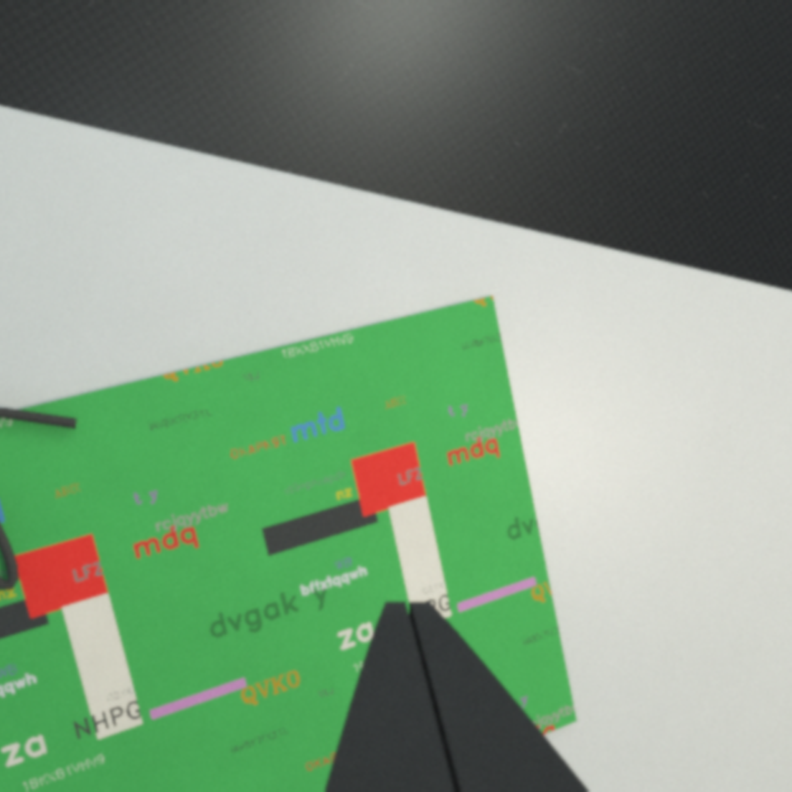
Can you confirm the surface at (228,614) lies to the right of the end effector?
No
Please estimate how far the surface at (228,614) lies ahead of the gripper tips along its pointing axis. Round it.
Approx. 27 centimeters
